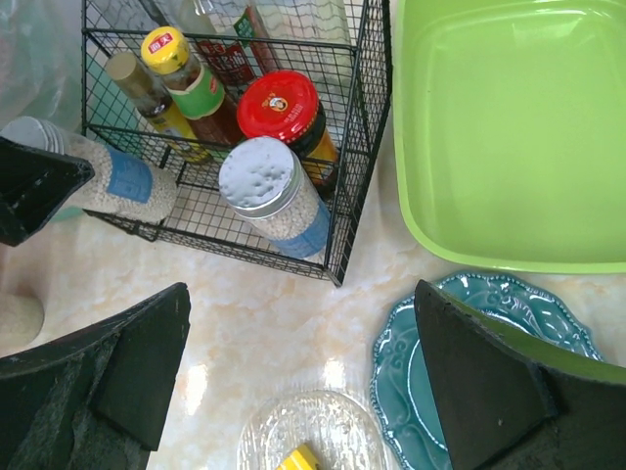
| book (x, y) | no book in this image |
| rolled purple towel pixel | no rolled purple towel in view |
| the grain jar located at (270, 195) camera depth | 25.3 centimeters |
